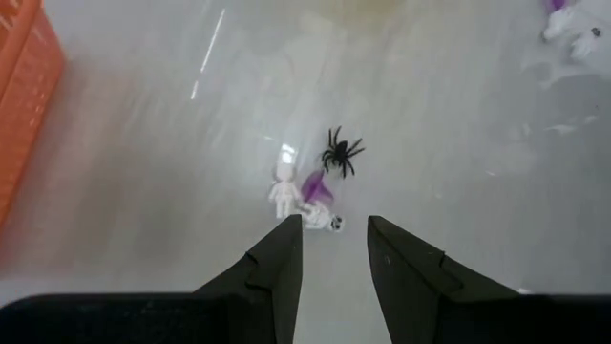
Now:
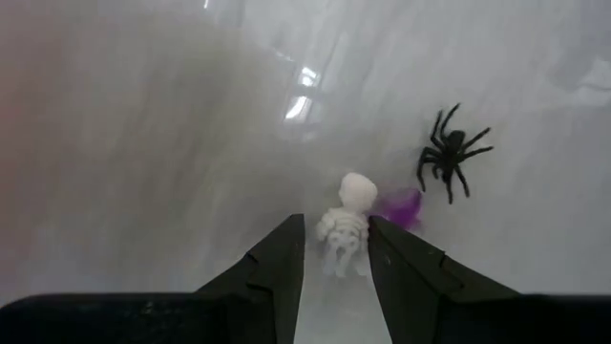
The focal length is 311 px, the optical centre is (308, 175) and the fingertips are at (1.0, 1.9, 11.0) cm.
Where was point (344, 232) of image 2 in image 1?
[282, 193]
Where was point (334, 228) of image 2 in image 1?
[277, 192]
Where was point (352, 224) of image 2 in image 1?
[286, 188]
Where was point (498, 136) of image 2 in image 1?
[368, 141]
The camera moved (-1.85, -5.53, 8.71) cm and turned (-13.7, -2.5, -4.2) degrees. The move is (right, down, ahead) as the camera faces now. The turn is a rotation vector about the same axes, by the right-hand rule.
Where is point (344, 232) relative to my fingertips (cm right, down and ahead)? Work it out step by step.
Same point in image 1: (282, 193)
Lens distortion: small
With the camera's turn undone = (282, 193) rotated by (13.7, 2.5, 4.2) degrees = (297, 117)
Shift in y = 117 - 232 = -115 px
Pixels from centre = 117 - 175 = -58 px
Depth = (focal length * move down - pixels from centre * move ahead) / shift = (311 * (-5.53) - (-58) * 8.71) / (-115) = (-1719.83 - (-505.18)) / (-115) = -1214.65 / (-115) = 10.6 cm
Right of the camera = (x - centre x) * depth / focal length = (344 - 308) * 10.6 / 311 = 1.2 cm
Down from the camera = (y - centre y) * depth / focal length = (232 - 175) * 10.6 / 311 = 1.9 cm
Offset = (right, down, depth) - fingertips = (1.2, 1.9, 10.6) - (1.0, 1.9, 11.0) = (0.2, 0.0, -0.4) cm
Between the fingers? yes
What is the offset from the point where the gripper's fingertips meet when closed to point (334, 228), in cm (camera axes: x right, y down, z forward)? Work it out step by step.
Same point in image 1: (277, 192)
Lens distortion: small
With the camera's turn undone = (277, 192) rotated by (13.7, 2.5, 4.2) degrees = (292, 115)
Shift in y = 115 - 228 = -113 px
Pixels from centre = 115 - 175 = -60 px
Depth = (focal length * move down - pixels from centre * move ahead) / shift = (311 * (-5.53) - (-60) * 8.71) / (-113) = (-1719.83 - (-522.6)) / (-113) = -1197.23 / (-113) = 10.6 cm
Right of the camera = (x - centre x) * depth / focal length = (334 - 308) * 10.6 / 311 = 0.9 cm
Down from the camera = (y - centre y) * depth / focal length = (228 - 175) * 10.6 / 311 = 1.8 cm
Offset = (right, down, depth) - fingertips = (0.9, 1.8, 10.6) - (1.0, 1.9, 11.0) = (-0.1, -0.1, -0.4) cm
Between the fingers? yes
